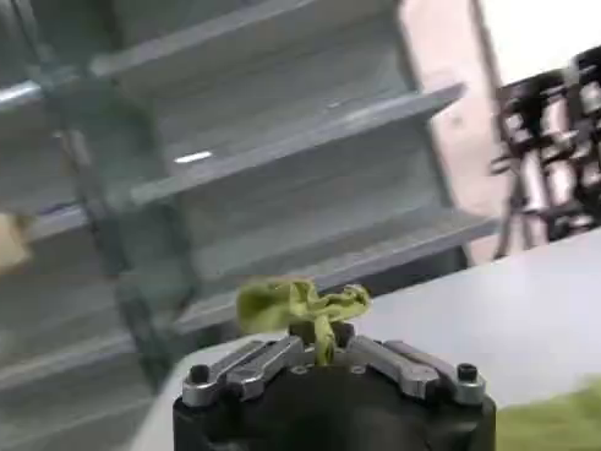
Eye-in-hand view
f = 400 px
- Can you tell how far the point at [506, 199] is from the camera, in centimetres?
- Depth: 138.8 centimetres.
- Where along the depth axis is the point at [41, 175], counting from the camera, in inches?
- About 52.5 inches from the camera.
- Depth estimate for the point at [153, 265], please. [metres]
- I'd estimate 1.071 metres.
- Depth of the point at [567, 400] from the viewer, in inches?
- It's 12.5 inches away.
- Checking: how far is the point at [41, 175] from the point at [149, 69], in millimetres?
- About 592 millimetres apart.
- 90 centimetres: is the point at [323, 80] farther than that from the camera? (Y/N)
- Y
